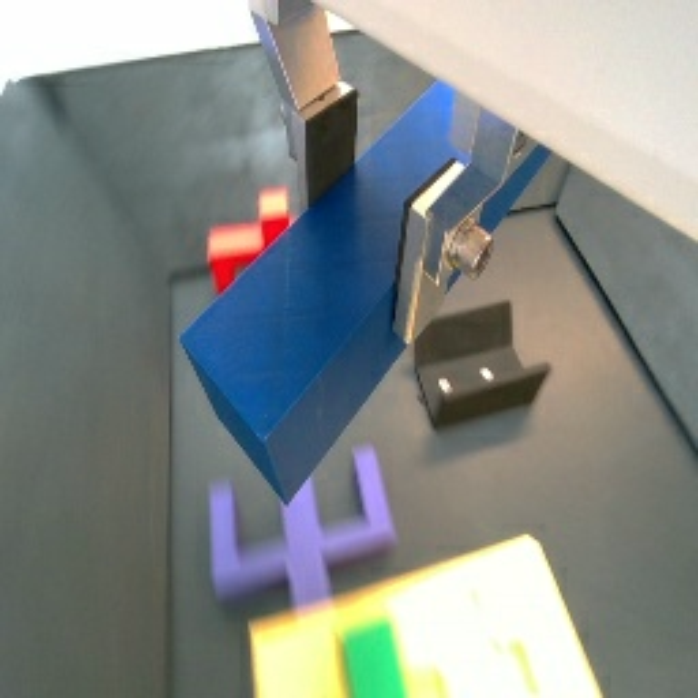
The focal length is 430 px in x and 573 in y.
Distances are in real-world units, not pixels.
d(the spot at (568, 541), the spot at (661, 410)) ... 17.8 cm
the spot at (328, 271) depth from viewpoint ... 15.1 cm
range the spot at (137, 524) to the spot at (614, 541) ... 43.8 cm
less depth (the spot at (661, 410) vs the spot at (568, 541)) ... the spot at (568, 541)
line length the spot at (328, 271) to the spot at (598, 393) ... 44.2 cm
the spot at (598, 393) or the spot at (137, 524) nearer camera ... the spot at (137, 524)
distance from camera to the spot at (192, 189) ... 54.1 cm
